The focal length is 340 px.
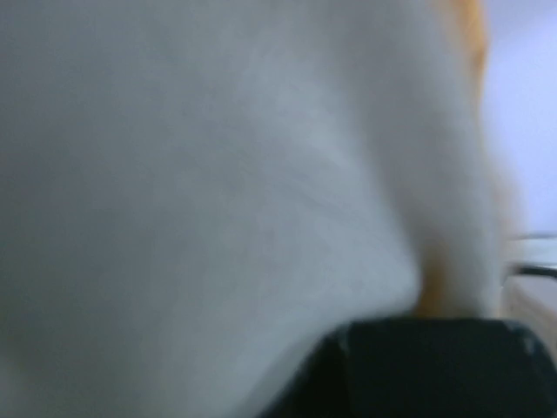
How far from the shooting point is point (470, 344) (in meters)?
0.032

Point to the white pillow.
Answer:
(218,174)

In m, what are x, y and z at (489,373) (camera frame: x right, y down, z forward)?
(0.019, 0.015, 0.030)

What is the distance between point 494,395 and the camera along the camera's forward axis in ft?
0.096

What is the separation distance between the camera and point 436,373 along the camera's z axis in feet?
0.101

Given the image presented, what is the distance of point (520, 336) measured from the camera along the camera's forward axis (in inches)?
1.31

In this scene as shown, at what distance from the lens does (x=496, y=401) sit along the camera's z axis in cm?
2.9

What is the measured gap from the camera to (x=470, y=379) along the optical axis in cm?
3.0

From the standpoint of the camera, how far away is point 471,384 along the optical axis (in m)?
0.030

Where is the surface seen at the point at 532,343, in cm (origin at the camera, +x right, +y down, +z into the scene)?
(2.5, 1.3, 3.4)

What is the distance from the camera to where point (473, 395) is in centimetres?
2.9
